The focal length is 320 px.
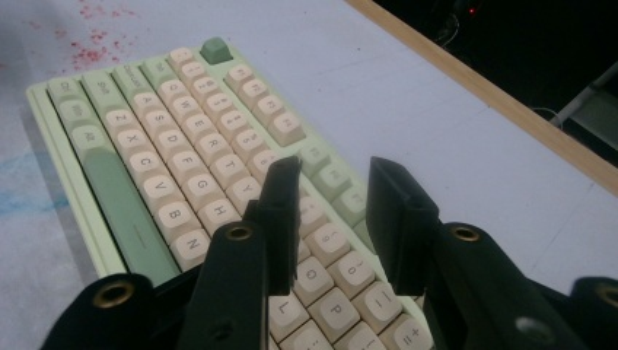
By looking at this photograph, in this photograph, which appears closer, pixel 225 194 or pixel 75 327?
pixel 75 327

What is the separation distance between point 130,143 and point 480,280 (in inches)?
7.04

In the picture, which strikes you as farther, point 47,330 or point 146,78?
point 146,78

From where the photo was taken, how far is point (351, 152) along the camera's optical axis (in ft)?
0.83

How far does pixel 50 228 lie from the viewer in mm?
166

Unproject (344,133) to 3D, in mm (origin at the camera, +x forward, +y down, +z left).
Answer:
(267, -35, -31)

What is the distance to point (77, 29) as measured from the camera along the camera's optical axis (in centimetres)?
27.4

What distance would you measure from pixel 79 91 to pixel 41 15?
15.0 cm

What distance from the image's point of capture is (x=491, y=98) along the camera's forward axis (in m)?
0.40

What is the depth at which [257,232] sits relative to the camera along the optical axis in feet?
0.23

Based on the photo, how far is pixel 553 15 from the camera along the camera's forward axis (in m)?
1.30

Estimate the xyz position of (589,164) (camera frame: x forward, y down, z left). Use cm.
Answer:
(33.8, -1.2, -30.2)

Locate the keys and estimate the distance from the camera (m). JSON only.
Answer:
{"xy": [219, 131], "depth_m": 0.197}

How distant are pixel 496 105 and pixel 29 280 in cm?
45.2

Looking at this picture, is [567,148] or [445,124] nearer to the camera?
[445,124]

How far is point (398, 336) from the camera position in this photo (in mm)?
136

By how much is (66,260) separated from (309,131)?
15.0cm

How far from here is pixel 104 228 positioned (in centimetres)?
15.1
